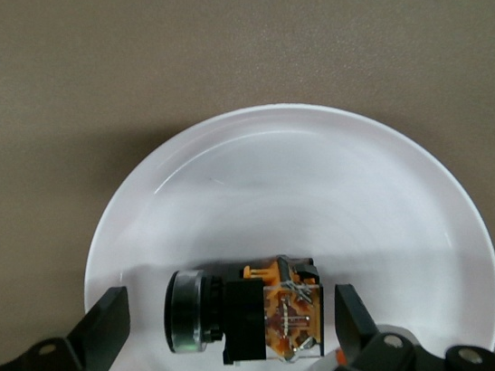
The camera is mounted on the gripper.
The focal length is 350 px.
where's the orange switch at (245, 315) from the tool tip, lateral vertical and depth
0.7 cm right, 0.3 cm down, 1.6 cm back
